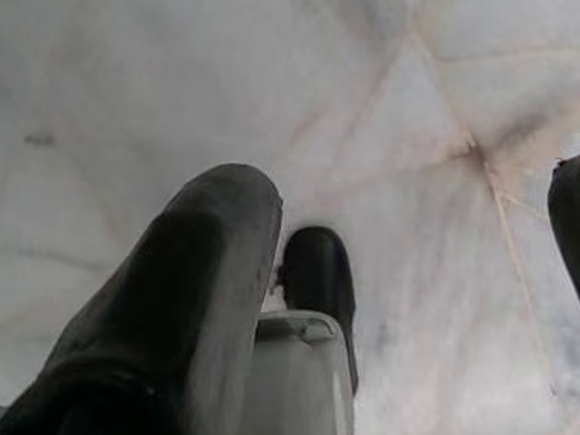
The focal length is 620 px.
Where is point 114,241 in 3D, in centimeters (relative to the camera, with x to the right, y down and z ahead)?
(-18.5, 2.6, 66.7)

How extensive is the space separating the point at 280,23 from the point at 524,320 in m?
0.391

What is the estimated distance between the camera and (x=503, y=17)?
1.950ft

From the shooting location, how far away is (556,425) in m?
0.610

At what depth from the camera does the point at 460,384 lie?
623 millimetres

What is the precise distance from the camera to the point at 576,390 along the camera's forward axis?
60.5 centimetres

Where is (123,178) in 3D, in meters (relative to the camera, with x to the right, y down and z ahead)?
(-0.173, -0.041, 0.660)

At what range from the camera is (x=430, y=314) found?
24.51 inches

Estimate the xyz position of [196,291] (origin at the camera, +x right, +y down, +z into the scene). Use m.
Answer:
(-0.010, 0.008, 0.069)

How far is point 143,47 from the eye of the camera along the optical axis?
645 millimetres

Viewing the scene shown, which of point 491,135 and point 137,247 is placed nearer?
point 137,247

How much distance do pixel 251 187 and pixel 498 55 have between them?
0.568 meters

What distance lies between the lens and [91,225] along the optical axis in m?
0.669

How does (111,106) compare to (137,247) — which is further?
(111,106)

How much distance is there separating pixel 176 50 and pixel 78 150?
14.8 cm

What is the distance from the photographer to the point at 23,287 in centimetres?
68.8

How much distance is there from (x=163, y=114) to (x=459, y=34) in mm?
309

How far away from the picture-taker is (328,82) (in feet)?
2.039

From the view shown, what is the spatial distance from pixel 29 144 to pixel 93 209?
9.4cm

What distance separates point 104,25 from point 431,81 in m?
0.337
